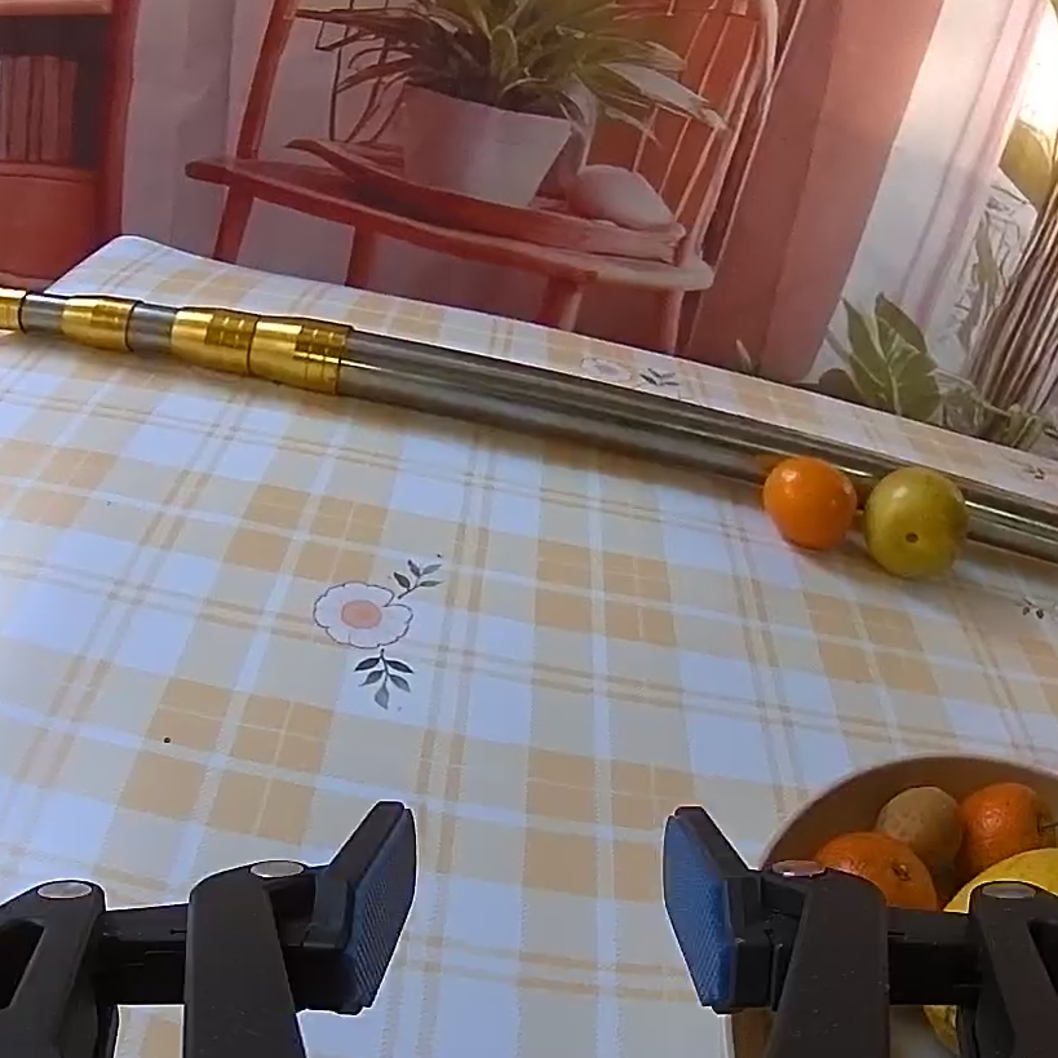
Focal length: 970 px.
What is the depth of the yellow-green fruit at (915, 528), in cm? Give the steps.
Physical size ≈ 4.6 cm
Endpoints: (915, 466), (915, 578)
Size in the image = 578 − 466 = 112 px
Depth = focal length × physical size / size in the image = 970 × 4.6 / 112 = 39.8 cm
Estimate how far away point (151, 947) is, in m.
0.088
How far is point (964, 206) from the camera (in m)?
0.713
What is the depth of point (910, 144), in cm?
69.1
